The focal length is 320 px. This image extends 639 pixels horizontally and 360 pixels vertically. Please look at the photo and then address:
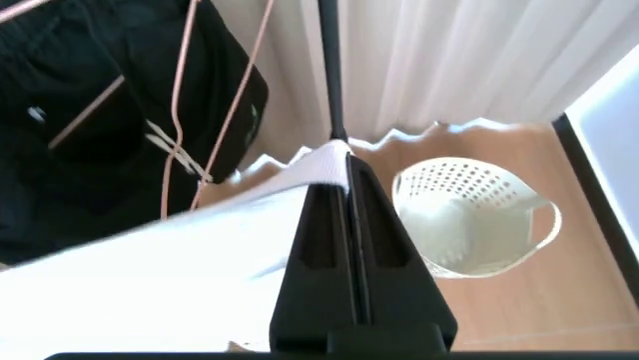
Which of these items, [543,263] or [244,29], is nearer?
[244,29]

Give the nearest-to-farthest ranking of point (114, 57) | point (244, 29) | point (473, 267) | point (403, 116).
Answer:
point (114, 57) < point (244, 29) < point (473, 267) < point (403, 116)

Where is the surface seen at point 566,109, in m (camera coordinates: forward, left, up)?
(1.337, -1.044, 0.293)

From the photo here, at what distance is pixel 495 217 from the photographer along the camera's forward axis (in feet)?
3.833

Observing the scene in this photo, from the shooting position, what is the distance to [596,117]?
119.9cm

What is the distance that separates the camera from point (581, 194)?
4.309 feet

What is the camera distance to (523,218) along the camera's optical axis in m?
1.031

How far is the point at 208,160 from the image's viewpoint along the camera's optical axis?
0.643 meters

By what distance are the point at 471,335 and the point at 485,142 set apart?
80.8 centimetres

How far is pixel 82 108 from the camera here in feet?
1.437

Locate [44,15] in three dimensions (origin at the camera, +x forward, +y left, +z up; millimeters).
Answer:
(361, 300, 183)

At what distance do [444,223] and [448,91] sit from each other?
50.7cm

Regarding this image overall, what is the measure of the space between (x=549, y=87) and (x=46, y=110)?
146.7 cm

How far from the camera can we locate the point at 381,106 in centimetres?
119.5

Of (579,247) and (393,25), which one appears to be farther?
(579,247)

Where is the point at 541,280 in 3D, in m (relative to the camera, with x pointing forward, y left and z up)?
(1.194, -0.839, -0.371)

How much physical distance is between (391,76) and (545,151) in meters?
0.858

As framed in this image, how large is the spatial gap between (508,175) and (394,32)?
58.8cm

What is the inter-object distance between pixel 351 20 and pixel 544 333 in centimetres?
121.6

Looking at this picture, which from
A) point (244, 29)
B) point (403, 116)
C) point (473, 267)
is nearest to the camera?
point (244, 29)

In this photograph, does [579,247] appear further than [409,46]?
Yes

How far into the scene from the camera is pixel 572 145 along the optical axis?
134.2 cm

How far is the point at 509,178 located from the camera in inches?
41.46
